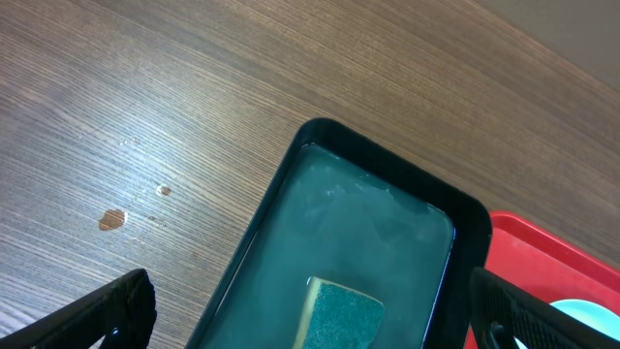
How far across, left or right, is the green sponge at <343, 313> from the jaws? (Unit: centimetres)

2.5 centimetres to the right

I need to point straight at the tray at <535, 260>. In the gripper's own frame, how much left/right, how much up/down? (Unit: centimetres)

22.7 centimetres to the right; 14.3 centimetres down

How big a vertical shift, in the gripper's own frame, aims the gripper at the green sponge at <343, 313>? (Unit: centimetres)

12.0 centimetres down

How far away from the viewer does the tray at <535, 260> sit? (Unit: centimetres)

31.3 centimetres

